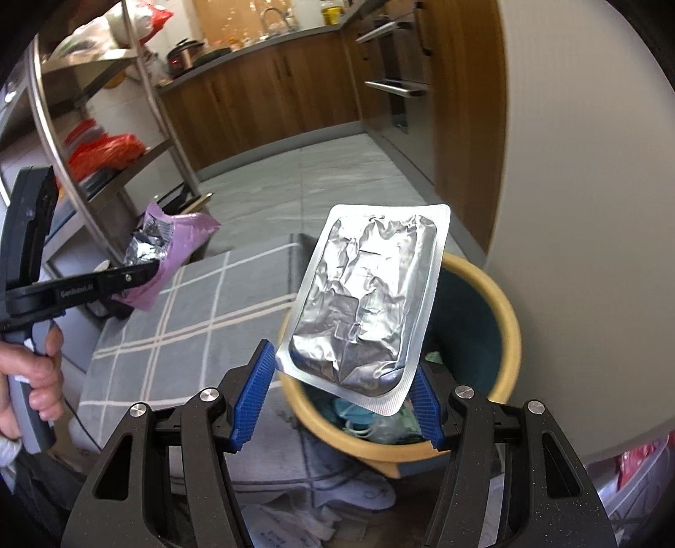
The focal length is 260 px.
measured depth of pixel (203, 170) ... 160.8 cm
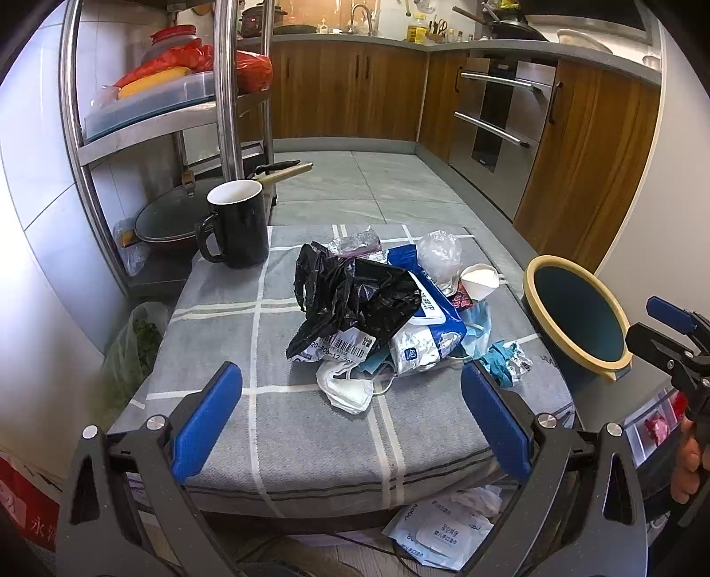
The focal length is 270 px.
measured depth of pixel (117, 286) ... 51.9 cm
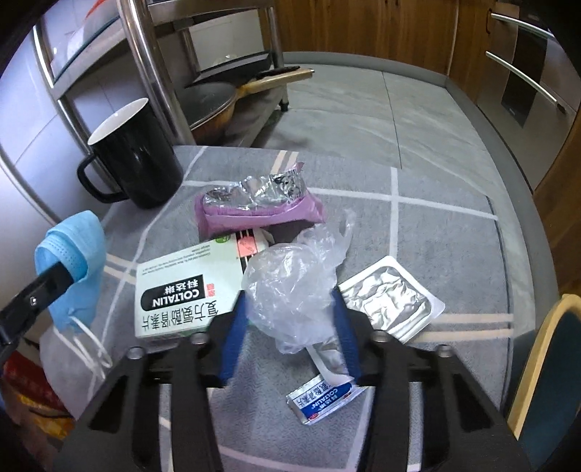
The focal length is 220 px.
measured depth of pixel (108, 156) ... 14.7 cm
